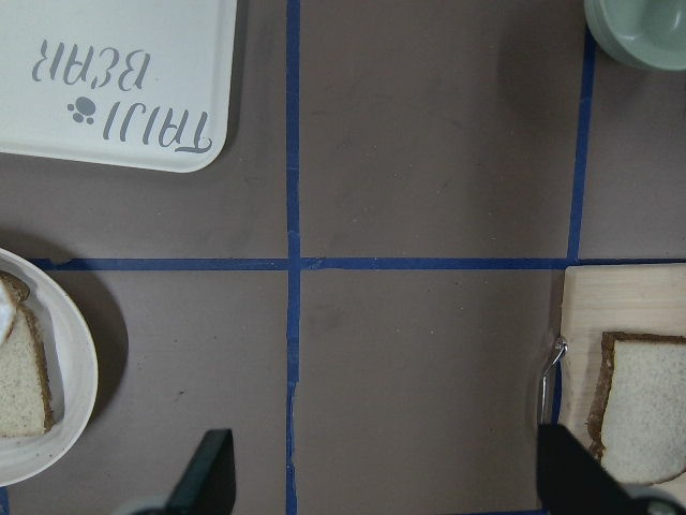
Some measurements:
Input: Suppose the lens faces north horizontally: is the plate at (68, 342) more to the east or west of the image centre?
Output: west
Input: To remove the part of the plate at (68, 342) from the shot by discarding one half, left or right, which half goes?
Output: left
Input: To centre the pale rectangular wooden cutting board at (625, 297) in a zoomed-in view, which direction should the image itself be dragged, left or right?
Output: left
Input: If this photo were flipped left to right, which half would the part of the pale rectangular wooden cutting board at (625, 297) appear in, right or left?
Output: left
